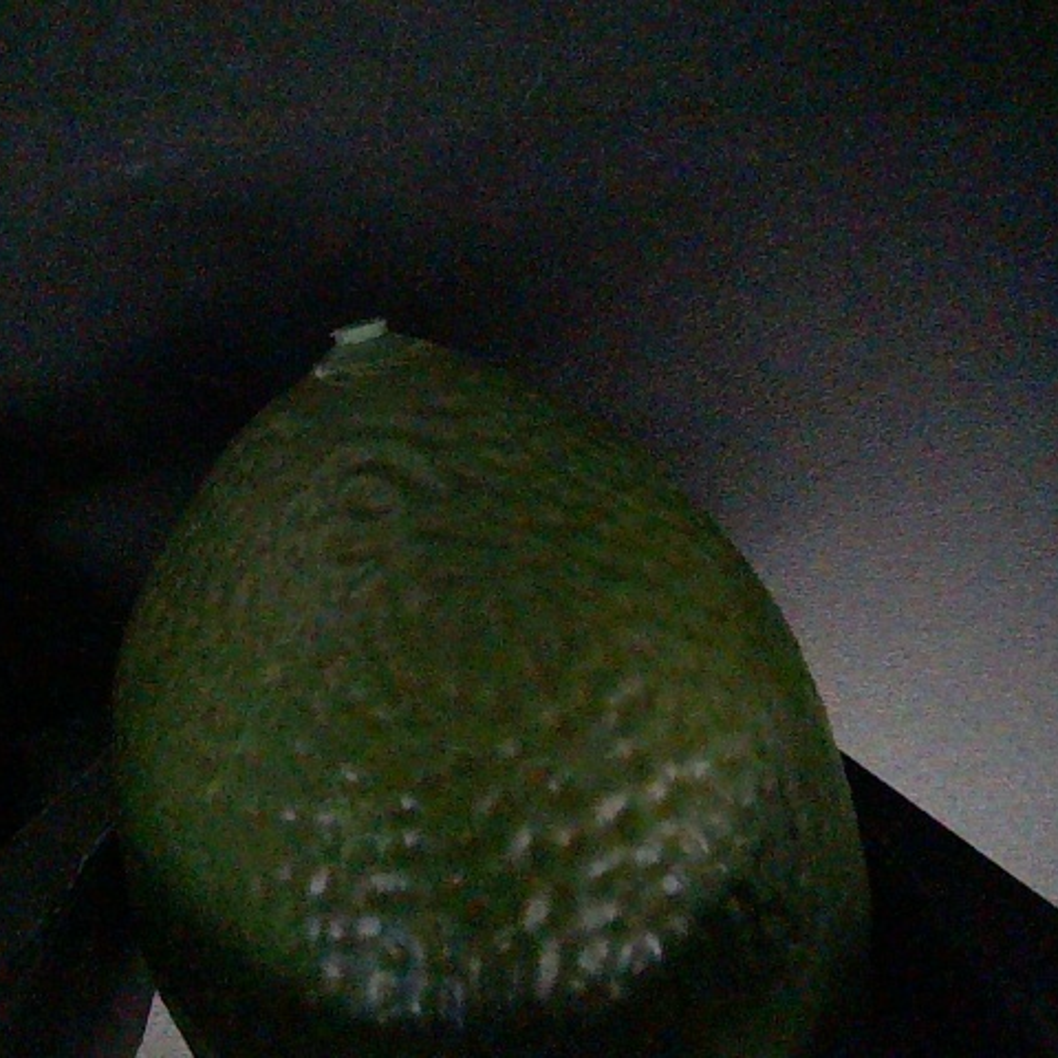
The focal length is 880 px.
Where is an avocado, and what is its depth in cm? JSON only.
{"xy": [490, 728], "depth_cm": 6.0}
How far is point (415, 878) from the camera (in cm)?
5.9
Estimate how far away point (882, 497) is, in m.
0.109
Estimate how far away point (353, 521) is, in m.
0.065
